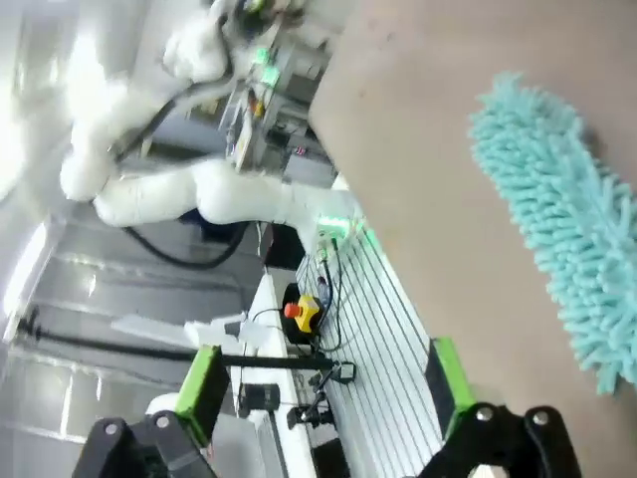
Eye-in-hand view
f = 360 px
Input: From the camera, how far is the surface at (348, 97)?
Output: 74.1 cm.
Input: How far is the surface at (400, 153) from where the picture was taken?
Output: 53.3 cm.
Input: camera to the surface at (64, 339) distance pls
Output: 49.5 cm.
Input: Guess how far the surface at (584, 326) is from the lens.
Output: 19.6 cm.
